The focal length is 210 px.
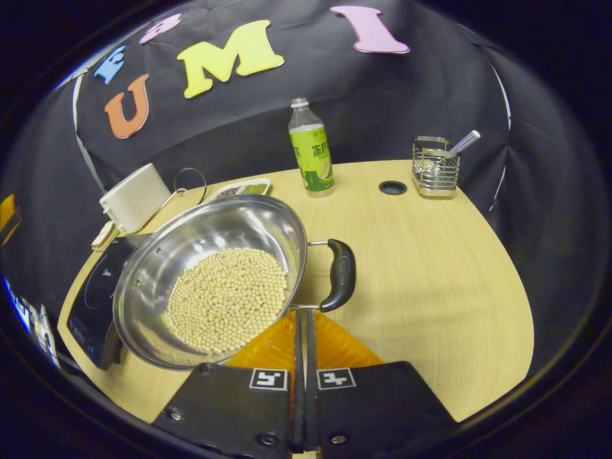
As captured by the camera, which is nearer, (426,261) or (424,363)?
(424,363)

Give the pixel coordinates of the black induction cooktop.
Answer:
(95, 300)

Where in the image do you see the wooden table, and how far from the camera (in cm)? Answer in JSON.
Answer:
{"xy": [433, 274], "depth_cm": 20.3}

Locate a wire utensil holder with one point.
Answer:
[435, 169]

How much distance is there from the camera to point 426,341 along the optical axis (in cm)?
14.4

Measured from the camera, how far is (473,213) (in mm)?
260

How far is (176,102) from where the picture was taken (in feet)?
1.569

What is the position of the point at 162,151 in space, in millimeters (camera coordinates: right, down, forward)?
(-550, -348, 589)

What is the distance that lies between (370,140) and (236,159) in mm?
441

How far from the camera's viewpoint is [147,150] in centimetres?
57.1

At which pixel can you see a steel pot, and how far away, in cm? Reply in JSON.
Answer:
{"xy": [210, 280], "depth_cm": 24.1}

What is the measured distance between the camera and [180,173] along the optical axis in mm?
653

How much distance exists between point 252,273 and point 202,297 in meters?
0.077

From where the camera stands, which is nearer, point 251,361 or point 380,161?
point 251,361

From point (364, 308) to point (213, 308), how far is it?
0.567ft

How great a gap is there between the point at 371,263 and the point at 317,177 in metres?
0.208

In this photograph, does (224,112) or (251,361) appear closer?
(251,361)

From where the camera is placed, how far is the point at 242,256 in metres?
0.266

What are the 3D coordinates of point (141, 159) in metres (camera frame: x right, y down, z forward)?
(-0.671, -0.337, 0.588)

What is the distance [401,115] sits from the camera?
0.473 metres

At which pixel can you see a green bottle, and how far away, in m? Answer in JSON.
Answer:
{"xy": [311, 150], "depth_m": 0.327}

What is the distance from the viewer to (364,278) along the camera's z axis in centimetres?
22.7
